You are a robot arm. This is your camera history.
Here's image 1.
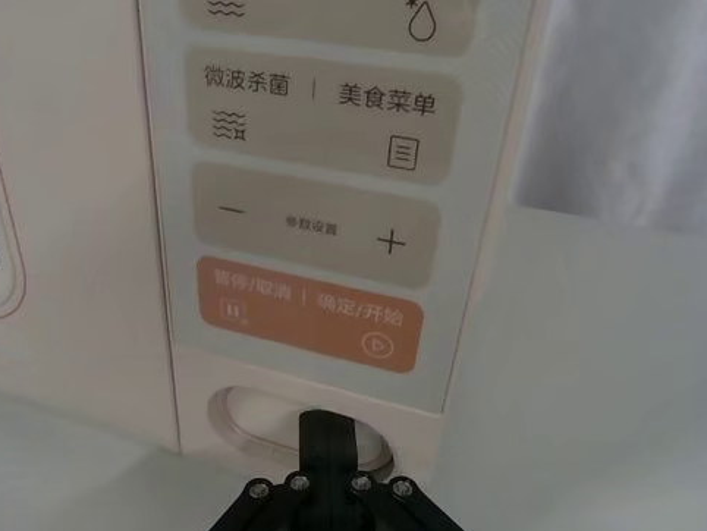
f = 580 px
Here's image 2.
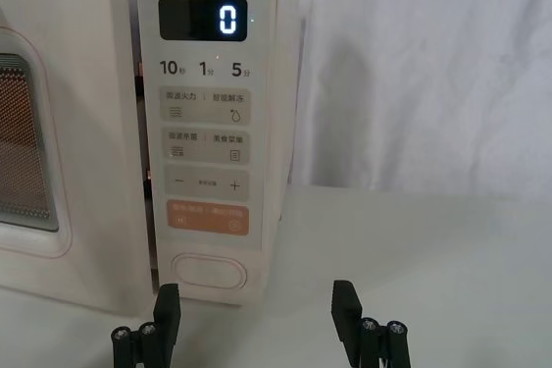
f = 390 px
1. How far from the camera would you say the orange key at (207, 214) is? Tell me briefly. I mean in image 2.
271 millimeters, roughly.
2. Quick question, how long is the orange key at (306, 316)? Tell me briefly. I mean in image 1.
About 59 millimeters, I think.
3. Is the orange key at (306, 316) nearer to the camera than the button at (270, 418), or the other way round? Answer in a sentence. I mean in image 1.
That's the orange key.
